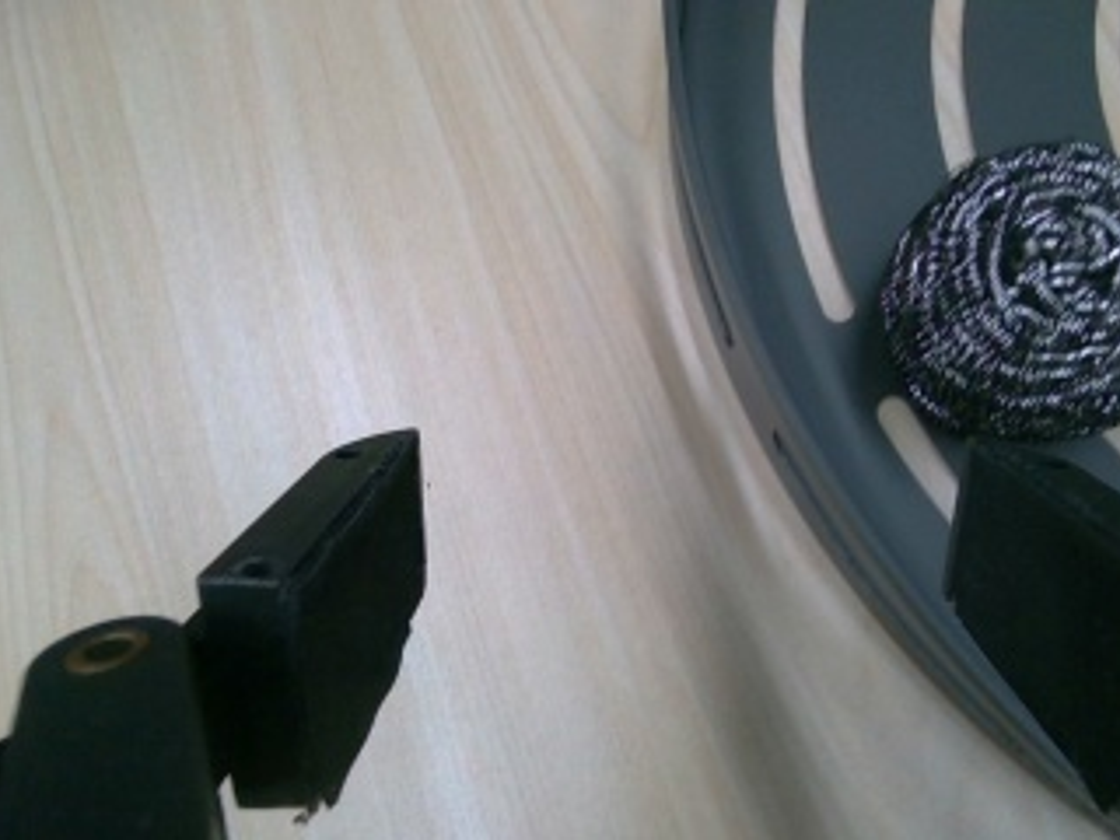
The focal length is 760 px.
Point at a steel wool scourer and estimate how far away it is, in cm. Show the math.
Location: (1058, 292)
Endpoints: (1015, 148), (1087, 436)
Span in the image = √((1087 − 1015)² + (436 − 148)²) = 297 px
True span ≈ 5.9 cm
Depth = focal length × true span / span in the image = 760 × 5.9 / 297 = 15.1 cm
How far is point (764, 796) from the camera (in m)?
0.17
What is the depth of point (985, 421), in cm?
15.5
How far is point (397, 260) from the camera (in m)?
0.20
